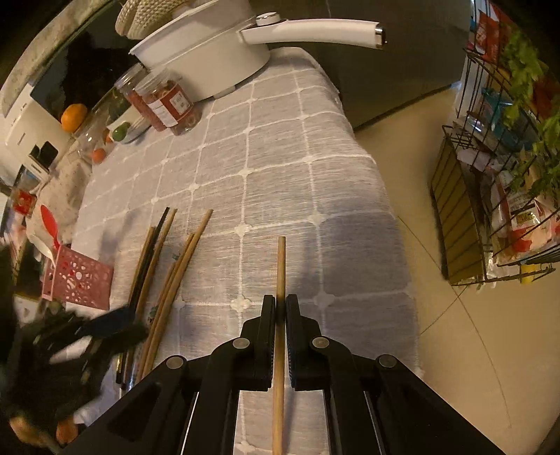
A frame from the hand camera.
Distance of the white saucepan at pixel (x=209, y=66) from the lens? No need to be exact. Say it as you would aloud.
Two hundred thirty-five millimetres.
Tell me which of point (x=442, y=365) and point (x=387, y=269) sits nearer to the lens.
Point (x=387, y=269).
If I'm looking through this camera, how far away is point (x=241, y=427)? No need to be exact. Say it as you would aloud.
One hundred thirty-seven millimetres.
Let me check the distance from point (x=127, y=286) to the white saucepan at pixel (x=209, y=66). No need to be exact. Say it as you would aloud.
Three hundred forty-four millimetres.
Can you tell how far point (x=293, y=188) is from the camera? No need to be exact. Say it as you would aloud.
Two hundred two millimetres.
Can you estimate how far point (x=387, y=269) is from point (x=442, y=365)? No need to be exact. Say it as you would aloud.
Four hundred thirty-three millimetres.
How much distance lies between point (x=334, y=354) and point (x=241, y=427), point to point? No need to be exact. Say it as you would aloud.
One hundred forty-eight millimetres.
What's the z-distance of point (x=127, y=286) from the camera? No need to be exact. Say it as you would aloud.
Two hundred twenty-eight millimetres.
